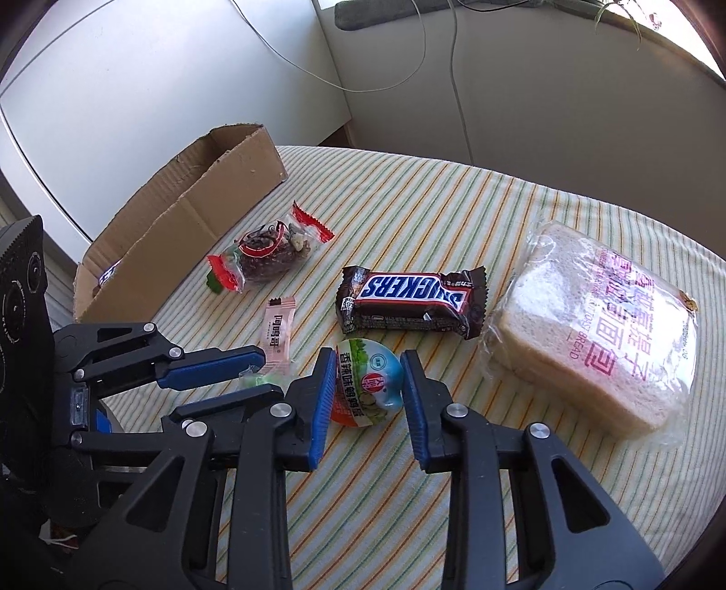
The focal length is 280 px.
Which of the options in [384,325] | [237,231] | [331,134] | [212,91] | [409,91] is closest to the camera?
[384,325]

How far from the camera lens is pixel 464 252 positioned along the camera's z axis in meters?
0.162

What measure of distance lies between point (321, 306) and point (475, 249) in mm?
100

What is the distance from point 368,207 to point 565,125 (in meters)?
0.438

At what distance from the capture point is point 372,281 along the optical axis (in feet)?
0.479

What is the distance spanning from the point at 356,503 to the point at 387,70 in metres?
0.654

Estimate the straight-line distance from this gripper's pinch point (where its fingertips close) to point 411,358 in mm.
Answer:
29

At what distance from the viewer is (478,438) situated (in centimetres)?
6.3

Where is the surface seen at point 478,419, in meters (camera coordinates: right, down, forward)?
(0.034, 0.039, 0.071)

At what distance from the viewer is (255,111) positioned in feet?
1.369

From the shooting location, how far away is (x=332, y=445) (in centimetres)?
11.9

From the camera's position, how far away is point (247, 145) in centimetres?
20.8

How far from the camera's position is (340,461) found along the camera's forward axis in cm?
11.4

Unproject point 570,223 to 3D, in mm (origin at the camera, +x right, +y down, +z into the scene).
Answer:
(142, -43, 152)

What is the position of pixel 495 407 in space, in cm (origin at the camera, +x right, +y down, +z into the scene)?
(6.0, 5.6, 11.1)

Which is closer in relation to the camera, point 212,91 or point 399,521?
point 399,521

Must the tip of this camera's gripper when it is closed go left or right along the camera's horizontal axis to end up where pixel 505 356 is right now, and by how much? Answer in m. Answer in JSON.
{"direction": "right", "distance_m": 0.055}

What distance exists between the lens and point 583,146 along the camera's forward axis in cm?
34.2

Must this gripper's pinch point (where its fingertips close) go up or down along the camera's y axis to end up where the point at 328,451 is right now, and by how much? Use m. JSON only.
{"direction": "down", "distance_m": 0.043}

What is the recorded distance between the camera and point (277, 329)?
0.159 meters

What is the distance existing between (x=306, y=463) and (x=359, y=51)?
66.6 centimetres

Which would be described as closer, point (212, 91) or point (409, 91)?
point (212, 91)

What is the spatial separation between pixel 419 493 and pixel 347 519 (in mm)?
36

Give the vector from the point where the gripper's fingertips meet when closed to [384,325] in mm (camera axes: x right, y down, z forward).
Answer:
(9, -17, 12)

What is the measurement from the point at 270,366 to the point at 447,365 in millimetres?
96

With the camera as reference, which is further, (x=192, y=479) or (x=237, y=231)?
(x=237, y=231)

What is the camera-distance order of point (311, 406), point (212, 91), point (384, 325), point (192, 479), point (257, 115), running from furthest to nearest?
point (257, 115)
point (212, 91)
point (384, 325)
point (311, 406)
point (192, 479)
